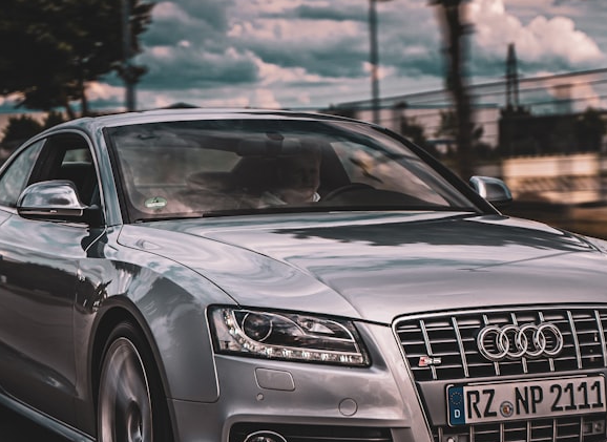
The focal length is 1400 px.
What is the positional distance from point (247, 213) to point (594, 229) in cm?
1049

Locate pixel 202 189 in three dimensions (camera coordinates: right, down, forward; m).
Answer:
(-0.41, -0.13, 5.76)

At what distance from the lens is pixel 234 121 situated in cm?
625

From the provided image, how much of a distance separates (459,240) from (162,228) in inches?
44.1

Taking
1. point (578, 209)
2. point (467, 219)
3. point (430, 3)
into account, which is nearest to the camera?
point (467, 219)

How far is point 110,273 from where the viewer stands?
5.08m

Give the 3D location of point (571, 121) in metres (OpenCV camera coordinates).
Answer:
(3.04, -1.13, 15.86)

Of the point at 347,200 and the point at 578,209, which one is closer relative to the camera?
the point at 347,200

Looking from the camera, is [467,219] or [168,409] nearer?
[168,409]

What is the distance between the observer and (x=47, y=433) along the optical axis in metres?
6.81

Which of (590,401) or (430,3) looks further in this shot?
(430,3)

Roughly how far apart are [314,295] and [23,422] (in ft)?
10.6

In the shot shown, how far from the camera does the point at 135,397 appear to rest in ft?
15.8

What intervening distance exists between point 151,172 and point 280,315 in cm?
161

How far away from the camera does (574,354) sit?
174 inches

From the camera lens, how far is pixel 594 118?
50.8ft

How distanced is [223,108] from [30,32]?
24.4 m

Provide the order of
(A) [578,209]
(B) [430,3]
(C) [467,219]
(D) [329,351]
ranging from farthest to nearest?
1. (A) [578,209]
2. (B) [430,3]
3. (C) [467,219]
4. (D) [329,351]

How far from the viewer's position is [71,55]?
99.1ft

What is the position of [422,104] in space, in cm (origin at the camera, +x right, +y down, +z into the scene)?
(159, -156, 1880)

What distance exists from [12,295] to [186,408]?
201cm

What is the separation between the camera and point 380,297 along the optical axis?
436 cm

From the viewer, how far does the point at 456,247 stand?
4.91 m
